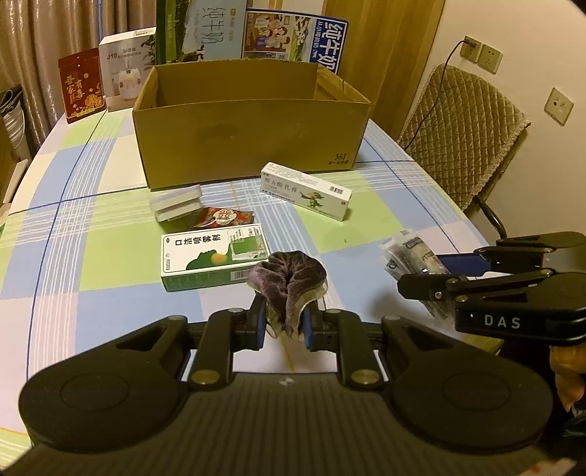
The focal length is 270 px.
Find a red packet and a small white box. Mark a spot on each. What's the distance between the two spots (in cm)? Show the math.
Red packet: pixel (80, 68), depth ~ 39.3 cm
Small white box: pixel (310, 192), depth ~ 35.5 cm
Offset in the image plane ~ 58.2 cm
Depth offset = 39.3 - 35.5 = 3.8 cm
Straight-line distance = sqrt(offset in the image plane**2 + depth offset**2) = sqrt(58.2**2 + 3.8**2) = 58.3 cm
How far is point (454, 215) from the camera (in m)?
0.416
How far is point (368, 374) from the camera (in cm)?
6.1
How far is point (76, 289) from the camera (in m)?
0.240
